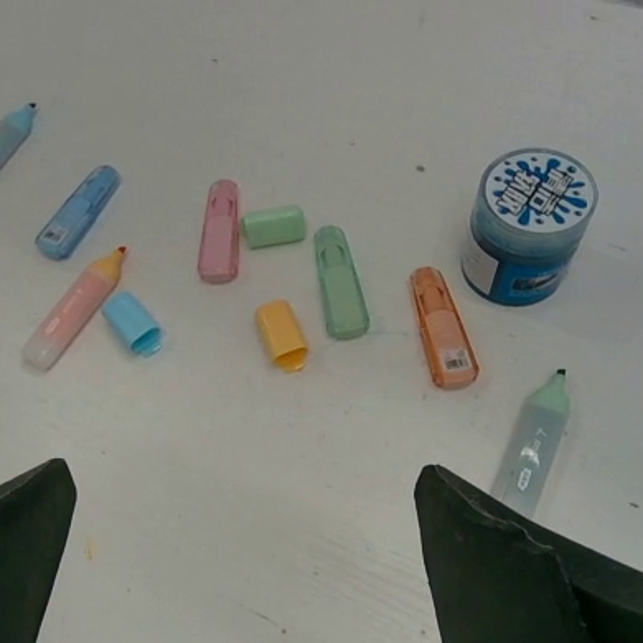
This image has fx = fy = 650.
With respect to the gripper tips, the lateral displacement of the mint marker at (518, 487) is 14 centimetres right.
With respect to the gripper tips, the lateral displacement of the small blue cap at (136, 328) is 8 centimetres left.
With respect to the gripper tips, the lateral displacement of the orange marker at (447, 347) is 11 centimetres right.
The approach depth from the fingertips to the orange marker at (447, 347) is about 19 centimetres.
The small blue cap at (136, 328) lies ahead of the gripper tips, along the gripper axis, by 22 centimetres.
